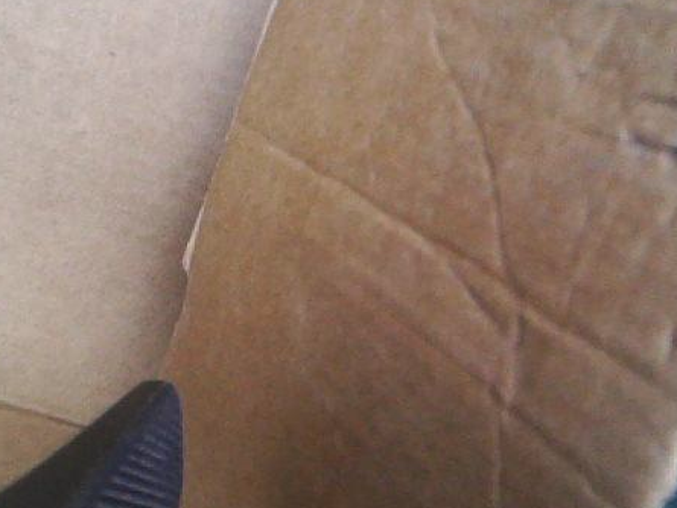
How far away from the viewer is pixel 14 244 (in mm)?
178

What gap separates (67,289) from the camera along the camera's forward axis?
7.09 inches

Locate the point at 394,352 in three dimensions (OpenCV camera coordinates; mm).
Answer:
(8, 14, 104)

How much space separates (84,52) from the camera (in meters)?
0.169

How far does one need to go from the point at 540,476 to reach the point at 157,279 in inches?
4.55

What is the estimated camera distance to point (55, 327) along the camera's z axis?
182mm

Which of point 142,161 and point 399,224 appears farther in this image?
point 142,161

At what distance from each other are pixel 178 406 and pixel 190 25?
0.090 metres

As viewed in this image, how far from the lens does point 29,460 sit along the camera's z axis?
180 mm

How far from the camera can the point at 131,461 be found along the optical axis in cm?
9.7

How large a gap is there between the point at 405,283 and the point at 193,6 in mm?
96

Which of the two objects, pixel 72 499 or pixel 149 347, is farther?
pixel 149 347

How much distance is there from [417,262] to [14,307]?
4.63 inches

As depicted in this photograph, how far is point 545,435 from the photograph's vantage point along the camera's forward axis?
87mm

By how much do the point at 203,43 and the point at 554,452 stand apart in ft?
0.398

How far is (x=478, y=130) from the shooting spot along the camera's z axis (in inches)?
3.89

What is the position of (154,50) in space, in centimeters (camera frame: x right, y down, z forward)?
(-4.1, -4.6, 16.9)

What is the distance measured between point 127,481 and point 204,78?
0.101 metres

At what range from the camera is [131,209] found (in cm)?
17.6

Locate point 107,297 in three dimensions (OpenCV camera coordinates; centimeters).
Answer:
(-5.5, 1.0, 18.1)
